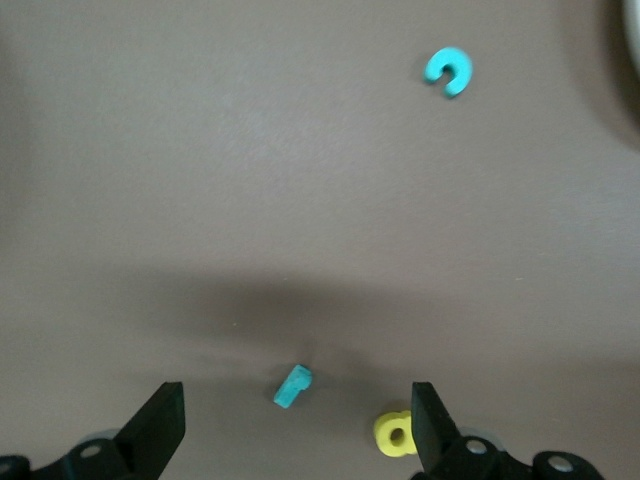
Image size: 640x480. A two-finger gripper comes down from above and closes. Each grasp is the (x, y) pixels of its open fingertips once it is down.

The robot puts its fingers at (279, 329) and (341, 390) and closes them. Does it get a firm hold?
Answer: No

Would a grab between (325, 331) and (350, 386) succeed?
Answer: No

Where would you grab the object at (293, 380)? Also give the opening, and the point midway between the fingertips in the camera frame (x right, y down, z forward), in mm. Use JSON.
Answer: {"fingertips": [[270, 365], [312, 400]], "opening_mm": 33, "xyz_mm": [-18, 81, 224]}

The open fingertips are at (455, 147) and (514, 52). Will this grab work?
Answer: No

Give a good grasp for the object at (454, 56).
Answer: [[427, 104], [465, 40]]

